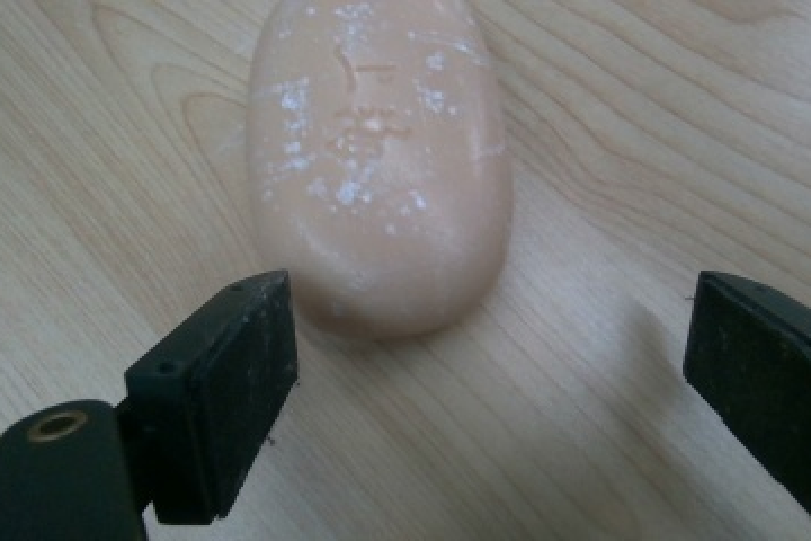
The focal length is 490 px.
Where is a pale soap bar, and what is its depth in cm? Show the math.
Position in the image: (377, 161)
Opposite edges: (248, 169), (508, 169)
Apparent size = 508 − 248 = 260 px
Real size ≈ 5.5 cm
Depth = focal length × real size ÷ apparent size = 490 × 5.5 ÷ 260 = 10.4 cm
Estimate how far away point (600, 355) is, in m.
0.111
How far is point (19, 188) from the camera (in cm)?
13.1
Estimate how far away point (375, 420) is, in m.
0.110
